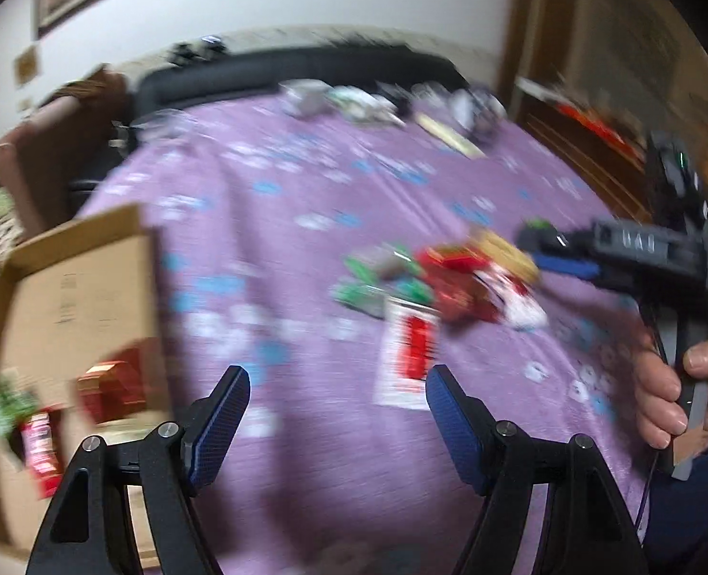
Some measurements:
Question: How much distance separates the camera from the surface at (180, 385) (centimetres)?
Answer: Its depth is about 15.6 cm.

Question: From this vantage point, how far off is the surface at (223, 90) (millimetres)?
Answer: Close to 1112 mm.

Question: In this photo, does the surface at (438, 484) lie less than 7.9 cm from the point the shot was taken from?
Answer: No

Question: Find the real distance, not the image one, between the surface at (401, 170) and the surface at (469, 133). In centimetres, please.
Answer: 28.1 cm

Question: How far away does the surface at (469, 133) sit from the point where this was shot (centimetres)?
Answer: I'd estimate 50.5 cm.

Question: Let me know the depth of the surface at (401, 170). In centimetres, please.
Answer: The surface at (401, 170) sits about 35.4 cm away.

